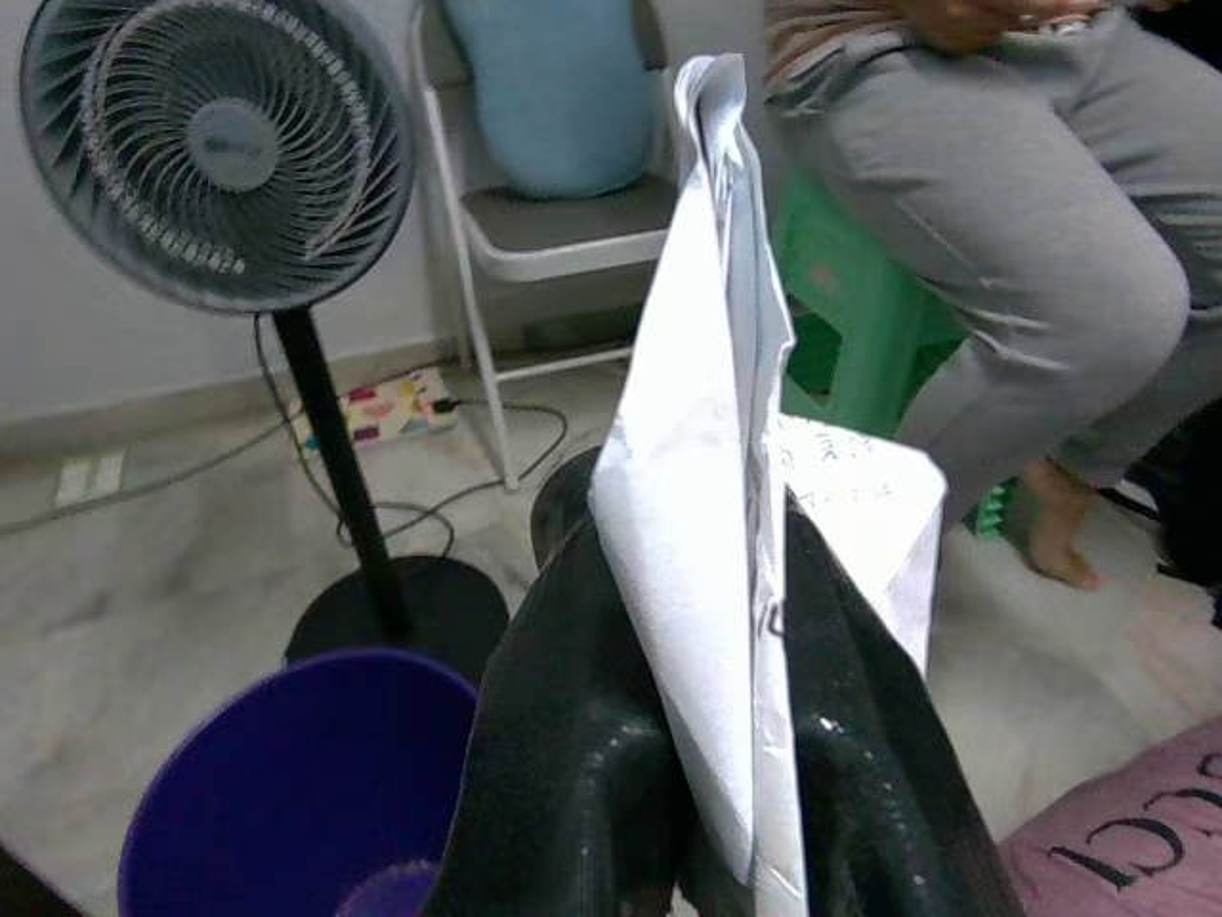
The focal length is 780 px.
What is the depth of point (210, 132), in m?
0.56
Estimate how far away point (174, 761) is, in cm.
59.1
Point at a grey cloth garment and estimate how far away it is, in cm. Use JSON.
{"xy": [1037, 172], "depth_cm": 65.7}
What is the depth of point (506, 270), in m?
1.08
